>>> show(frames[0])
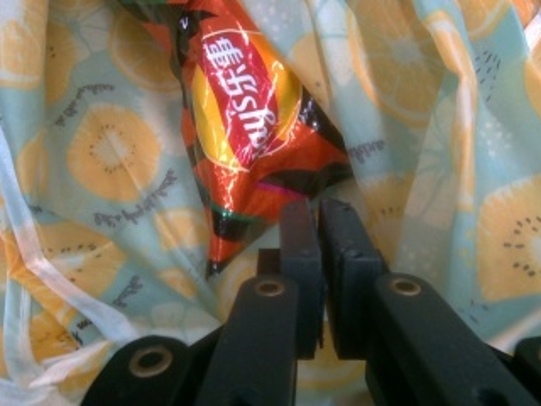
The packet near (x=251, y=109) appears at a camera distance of 12 centimeters.
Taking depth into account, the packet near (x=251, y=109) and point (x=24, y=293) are 12 centimeters apart.
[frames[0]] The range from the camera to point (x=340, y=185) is 13 centimeters.
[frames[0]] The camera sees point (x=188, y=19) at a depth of 13 centimeters.
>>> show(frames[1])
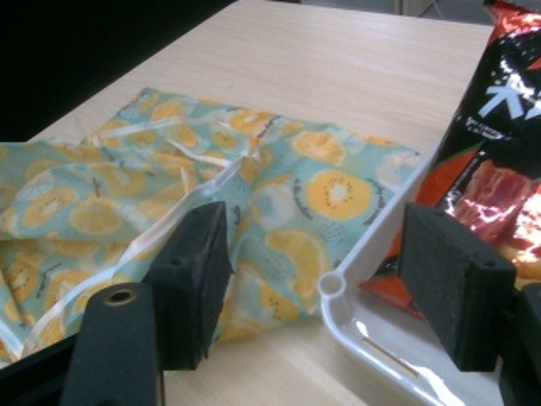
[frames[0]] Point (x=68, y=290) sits 14 centimeters from the camera.
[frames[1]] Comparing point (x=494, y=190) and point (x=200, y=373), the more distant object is point (x=200, y=373).
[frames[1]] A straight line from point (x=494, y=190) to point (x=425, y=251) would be 12 centimeters long.
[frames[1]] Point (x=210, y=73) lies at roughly 46 centimeters from the camera.
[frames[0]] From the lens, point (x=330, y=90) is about 12 centimeters away.
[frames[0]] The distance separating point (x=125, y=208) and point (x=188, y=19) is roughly 8 centimeters.
